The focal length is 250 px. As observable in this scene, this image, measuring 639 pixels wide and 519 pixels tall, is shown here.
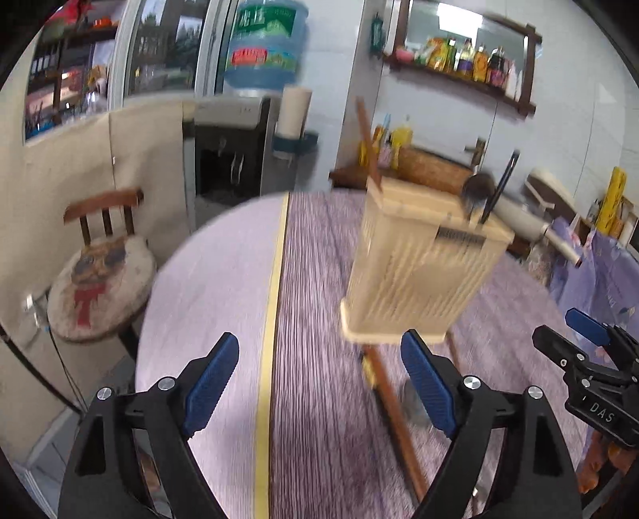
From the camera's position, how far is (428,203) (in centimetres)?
22.8

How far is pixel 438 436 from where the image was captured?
0.170m

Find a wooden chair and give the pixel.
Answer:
[104, 256]

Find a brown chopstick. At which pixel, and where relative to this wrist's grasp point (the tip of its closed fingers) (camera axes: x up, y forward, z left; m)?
(395, 415), offset (-0.099, 0.054, -0.068)

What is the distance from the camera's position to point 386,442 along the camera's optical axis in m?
0.167

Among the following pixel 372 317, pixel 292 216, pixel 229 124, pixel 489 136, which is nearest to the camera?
pixel 372 317

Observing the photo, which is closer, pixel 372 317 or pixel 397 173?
pixel 372 317

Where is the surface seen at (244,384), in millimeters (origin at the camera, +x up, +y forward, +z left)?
(-105, 195, 69)

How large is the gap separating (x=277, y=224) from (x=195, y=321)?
249 mm

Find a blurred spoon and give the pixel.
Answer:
(413,399)

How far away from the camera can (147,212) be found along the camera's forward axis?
2.306 feet

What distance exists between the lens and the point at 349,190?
0.857 metres

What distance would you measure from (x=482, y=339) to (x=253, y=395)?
297 mm

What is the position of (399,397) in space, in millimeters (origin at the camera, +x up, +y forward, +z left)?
(-125, 204, -76)

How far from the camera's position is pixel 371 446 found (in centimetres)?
16.3

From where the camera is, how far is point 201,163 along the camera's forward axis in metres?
0.786

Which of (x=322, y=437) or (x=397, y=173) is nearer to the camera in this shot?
(x=322, y=437)

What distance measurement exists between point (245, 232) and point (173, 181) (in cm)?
62.0

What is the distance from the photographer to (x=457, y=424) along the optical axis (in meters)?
0.054

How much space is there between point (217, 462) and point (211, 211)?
0.892 meters
